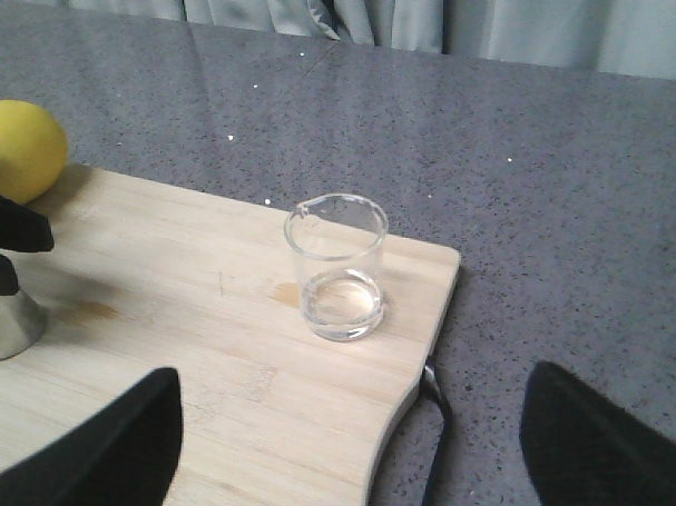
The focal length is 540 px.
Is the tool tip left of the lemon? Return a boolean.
False

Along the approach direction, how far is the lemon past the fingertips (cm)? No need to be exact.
25 cm.

